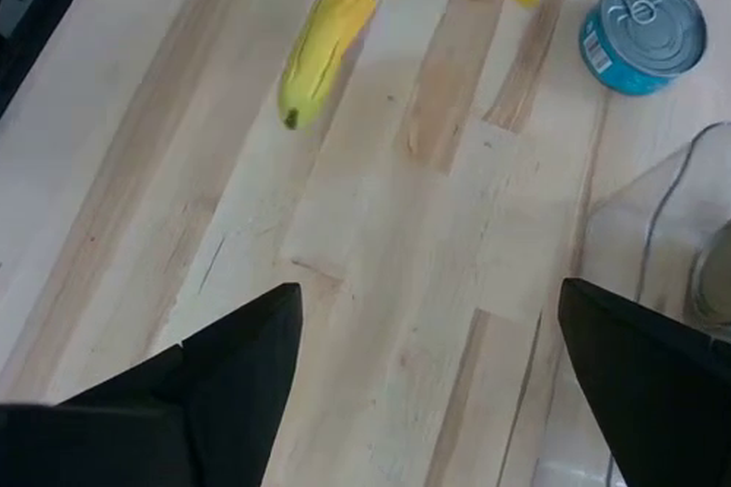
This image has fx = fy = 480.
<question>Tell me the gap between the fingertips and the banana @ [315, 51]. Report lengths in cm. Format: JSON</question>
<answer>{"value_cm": 16.9}</answer>
